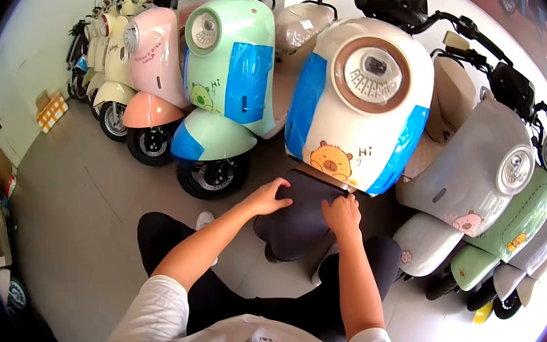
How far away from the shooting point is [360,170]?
46.8 cm

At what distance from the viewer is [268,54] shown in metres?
0.569

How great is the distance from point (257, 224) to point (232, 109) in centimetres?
40.6

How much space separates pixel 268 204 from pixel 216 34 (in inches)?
20.06

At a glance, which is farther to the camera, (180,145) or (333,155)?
(180,145)

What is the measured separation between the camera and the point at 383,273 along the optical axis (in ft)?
1.358

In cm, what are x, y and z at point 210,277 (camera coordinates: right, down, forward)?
(-19.7, 32.9, 53.6)

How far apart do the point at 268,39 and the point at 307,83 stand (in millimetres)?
265

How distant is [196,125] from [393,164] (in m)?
0.721

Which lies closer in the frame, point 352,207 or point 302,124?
point 352,207

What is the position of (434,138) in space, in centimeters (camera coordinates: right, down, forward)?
(82.3, -16.3, 77.8)

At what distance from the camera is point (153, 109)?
941 millimetres

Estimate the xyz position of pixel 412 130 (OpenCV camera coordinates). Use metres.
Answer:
(0.329, -0.095, 0.388)

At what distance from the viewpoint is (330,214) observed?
45.2 centimetres

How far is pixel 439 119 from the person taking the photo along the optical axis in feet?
2.397

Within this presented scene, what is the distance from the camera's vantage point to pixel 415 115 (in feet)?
1.180

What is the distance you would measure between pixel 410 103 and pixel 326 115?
0.196 meters

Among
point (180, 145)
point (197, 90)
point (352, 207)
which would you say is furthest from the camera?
point (180, 145)

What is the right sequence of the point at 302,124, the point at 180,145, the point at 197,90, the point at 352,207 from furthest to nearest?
the point at 180,145, the point at 197,90, the point at 302,124, the point at 352,207

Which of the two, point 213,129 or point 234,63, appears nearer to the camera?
point 234,63

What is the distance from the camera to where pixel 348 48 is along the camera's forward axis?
1.065 ft

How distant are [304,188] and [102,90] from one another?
1543mm

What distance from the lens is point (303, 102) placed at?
494 millimetres
